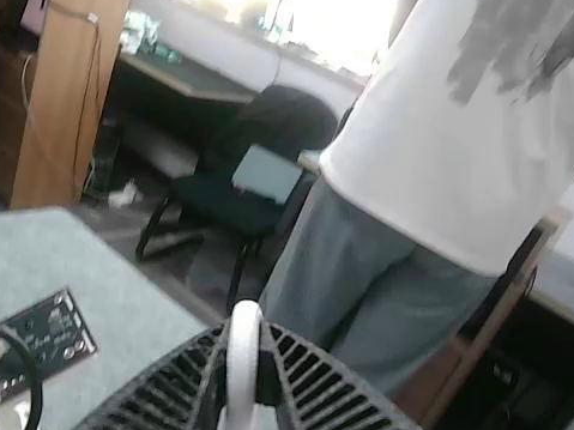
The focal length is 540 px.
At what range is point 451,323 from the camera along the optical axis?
875 millimetres

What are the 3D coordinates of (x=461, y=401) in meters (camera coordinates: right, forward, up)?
(0.505, 1.556, -0.540)

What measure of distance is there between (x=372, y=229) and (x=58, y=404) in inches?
19.29

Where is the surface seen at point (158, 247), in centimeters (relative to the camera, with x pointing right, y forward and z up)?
(-51.7, 218.9, -13.1)

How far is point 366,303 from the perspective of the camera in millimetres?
896

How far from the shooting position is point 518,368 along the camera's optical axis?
4.794ft

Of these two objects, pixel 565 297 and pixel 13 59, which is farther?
pixel 13 59

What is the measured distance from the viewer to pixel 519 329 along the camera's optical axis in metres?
1.419

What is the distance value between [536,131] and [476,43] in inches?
5.55

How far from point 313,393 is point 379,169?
27.48 inches

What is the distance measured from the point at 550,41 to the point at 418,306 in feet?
1.350

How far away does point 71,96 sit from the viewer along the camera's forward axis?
1.964 meters

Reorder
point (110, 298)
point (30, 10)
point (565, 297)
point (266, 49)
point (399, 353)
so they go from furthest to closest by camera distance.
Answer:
point (266, 49), point (30, 10), point (565, 297), point (399, 353), point (110, 298)

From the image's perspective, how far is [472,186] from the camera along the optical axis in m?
0.750

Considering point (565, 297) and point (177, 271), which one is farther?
point (177, 271)

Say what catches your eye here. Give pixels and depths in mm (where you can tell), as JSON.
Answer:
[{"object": "dark office chair", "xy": [216, 199]}, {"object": "wooden cabinet", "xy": [48, 97], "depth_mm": 1893}]

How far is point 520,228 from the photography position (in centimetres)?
79.9

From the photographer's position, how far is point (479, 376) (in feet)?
4.962
